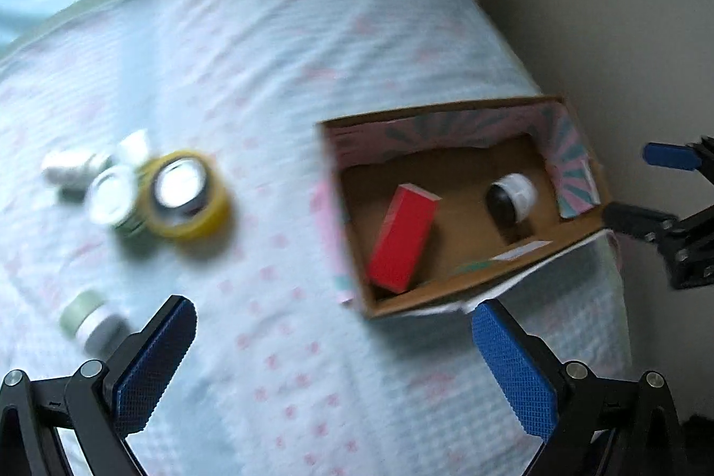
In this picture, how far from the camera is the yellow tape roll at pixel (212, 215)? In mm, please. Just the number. 324
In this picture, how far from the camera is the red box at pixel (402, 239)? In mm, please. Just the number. 316
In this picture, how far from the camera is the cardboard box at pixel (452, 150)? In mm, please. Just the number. 390
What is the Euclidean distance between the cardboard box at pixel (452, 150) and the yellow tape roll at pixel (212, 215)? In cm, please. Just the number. 29.3
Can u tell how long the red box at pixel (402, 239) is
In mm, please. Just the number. 107
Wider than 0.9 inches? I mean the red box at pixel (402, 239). yes
